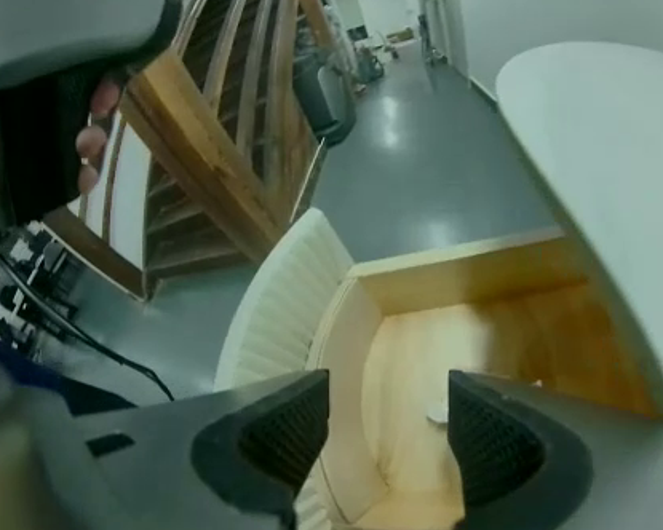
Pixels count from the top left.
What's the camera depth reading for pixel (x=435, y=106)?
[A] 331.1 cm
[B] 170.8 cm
[B]
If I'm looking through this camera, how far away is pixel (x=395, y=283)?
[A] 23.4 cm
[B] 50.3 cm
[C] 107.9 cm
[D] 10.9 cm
[A]
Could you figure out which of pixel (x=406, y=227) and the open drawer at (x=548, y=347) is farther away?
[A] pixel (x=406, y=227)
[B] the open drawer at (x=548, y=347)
[A]
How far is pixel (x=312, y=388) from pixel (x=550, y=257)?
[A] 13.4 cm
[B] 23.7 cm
[B]
